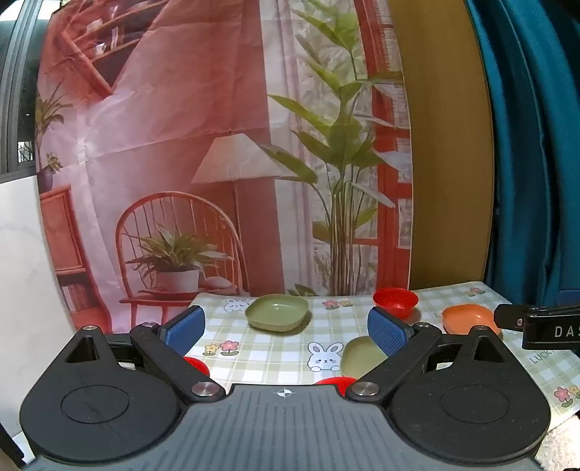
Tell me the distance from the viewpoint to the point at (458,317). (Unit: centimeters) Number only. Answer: 52.1
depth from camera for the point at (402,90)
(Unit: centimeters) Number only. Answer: 59.1
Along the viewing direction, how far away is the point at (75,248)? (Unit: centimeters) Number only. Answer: 66.6
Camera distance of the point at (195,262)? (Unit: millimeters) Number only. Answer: 733
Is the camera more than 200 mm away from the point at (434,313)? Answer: yep
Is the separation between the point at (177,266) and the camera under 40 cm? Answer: nope
